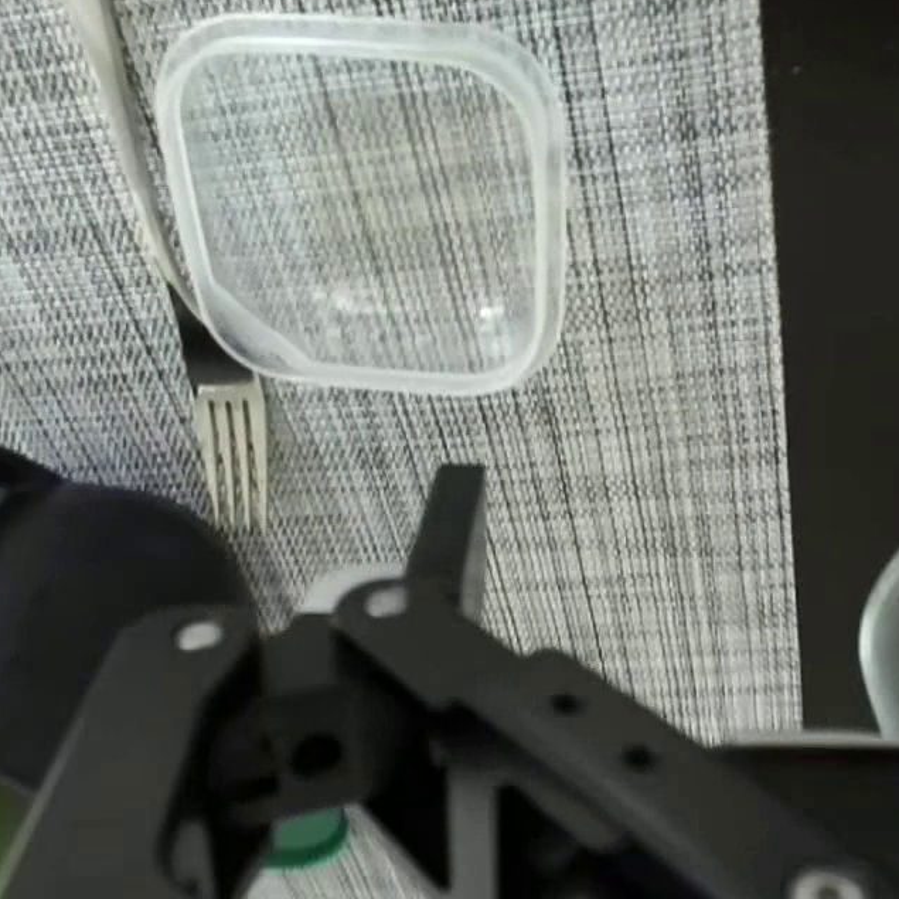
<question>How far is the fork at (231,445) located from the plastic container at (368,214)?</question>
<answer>about 3.6in</answer>
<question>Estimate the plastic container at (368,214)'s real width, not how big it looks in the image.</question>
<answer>about 4.0in</answer>
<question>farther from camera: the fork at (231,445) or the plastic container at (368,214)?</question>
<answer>the fork</answer>
